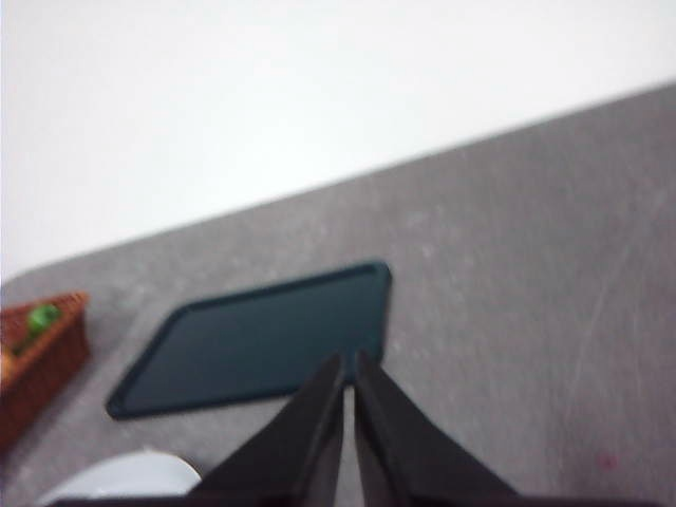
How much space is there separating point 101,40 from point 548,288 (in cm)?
68.4

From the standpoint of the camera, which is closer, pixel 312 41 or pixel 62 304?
pixel 62 304

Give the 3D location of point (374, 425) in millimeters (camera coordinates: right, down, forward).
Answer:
(5, 32, 88)

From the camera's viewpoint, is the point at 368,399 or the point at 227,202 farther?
the point at 227,202

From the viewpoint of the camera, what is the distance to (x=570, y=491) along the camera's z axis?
24.2 centimetres

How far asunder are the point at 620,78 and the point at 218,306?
591 mm

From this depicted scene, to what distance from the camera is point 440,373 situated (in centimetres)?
34.0

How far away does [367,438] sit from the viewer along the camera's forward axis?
97mm

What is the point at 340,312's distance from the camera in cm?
44.3

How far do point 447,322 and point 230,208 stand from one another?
0.52m

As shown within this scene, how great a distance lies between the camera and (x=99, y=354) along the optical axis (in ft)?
1.79

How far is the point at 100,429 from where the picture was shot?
42.6 centimetres

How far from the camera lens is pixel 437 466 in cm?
7.2

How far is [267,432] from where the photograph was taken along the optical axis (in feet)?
0.27

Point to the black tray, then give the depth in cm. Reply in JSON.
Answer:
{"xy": [255, 338], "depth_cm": 45.5}

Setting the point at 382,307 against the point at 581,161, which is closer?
the point at 382,307

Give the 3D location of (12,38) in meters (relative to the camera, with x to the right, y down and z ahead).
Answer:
(-0.494, -0.317, 0.700)

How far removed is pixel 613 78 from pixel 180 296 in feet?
2.07
